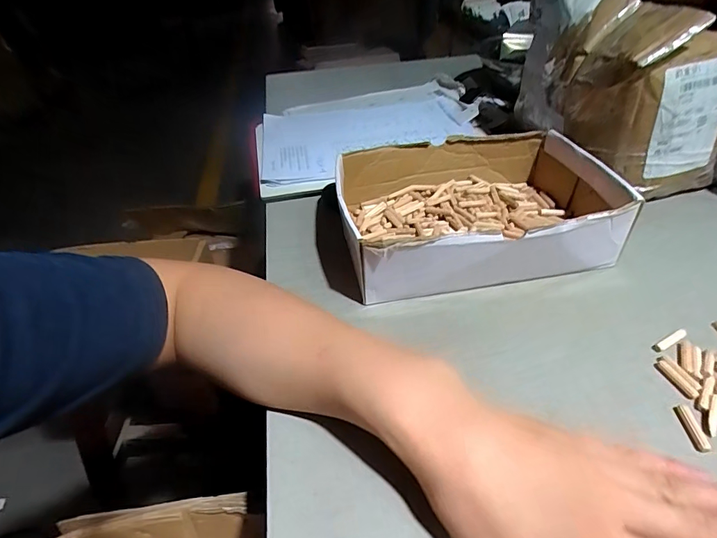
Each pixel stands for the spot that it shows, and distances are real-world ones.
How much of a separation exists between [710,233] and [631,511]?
1.046 feet

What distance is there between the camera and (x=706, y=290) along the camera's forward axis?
340 millimetres

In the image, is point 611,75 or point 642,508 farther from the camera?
point 611,75

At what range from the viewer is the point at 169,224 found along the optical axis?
0.595m

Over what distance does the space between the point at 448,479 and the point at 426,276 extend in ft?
0.534

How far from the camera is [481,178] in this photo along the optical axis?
463 millimetres

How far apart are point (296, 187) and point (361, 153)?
11.1 centimetres

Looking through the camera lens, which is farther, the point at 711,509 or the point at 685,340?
the point at 685,340

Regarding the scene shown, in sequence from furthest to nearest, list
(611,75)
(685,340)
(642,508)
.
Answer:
(611,75) → (685,340) → (642,508)

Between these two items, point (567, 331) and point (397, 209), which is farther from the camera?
point (397, 209)

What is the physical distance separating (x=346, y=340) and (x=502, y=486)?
4.50 inches

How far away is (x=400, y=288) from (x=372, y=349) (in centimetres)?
10.0

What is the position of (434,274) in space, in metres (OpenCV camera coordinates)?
(0.060, 0.005, 0.331)

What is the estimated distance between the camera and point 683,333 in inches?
12.07

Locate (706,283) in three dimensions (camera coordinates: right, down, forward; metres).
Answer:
(0.287, 0.012, 0.345)

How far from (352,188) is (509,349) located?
233 millimetres

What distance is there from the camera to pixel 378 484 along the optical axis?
0.240m

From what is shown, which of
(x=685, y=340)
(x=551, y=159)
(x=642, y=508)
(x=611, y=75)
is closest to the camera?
(x=642, y=508)

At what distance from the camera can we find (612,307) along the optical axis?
13.13 inches

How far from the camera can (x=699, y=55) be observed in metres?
0.361

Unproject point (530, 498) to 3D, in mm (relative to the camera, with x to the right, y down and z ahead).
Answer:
(80, 106, 193)

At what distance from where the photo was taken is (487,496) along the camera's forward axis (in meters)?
0.193

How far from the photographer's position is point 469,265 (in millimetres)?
325
